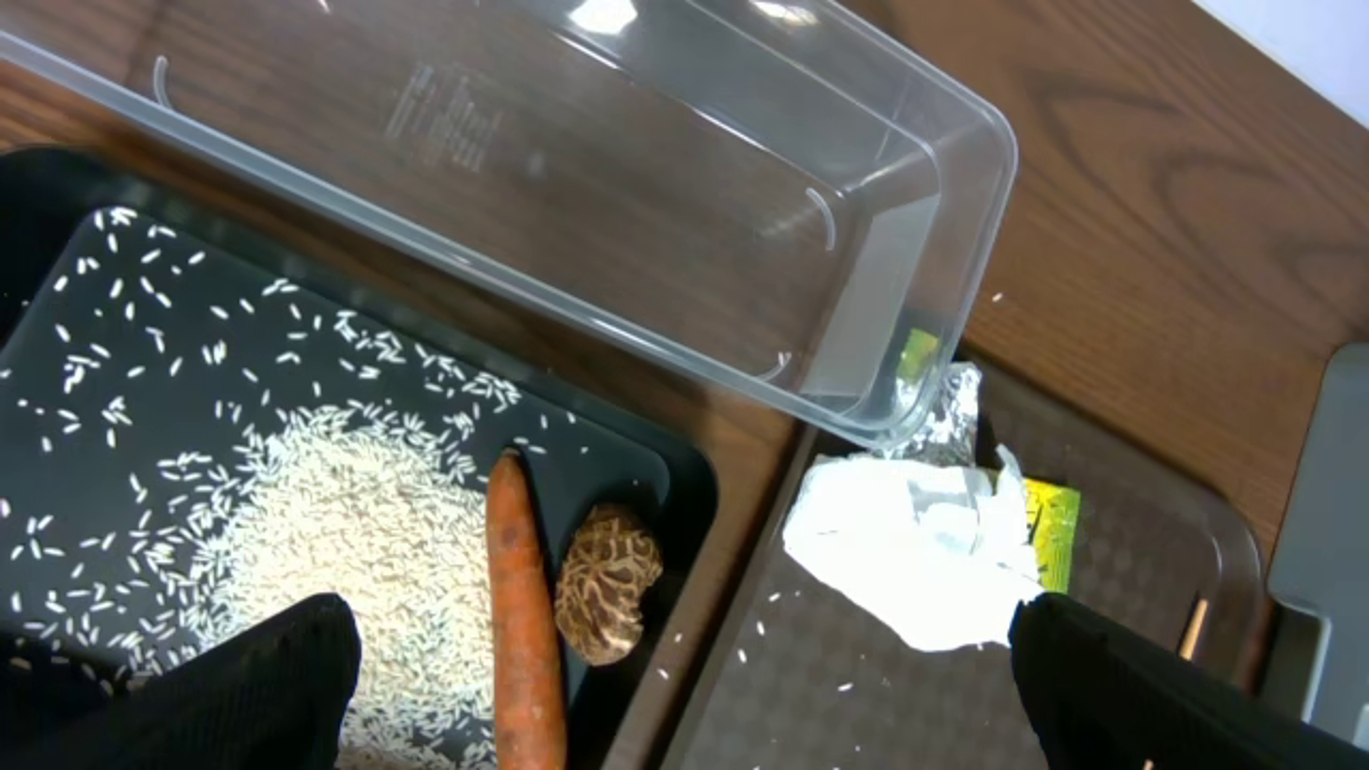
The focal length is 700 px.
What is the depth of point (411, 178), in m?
0.284
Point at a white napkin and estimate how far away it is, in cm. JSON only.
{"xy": [905, 531], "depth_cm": 30.9}
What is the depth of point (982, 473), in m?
0.316
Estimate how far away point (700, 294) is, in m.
0.317
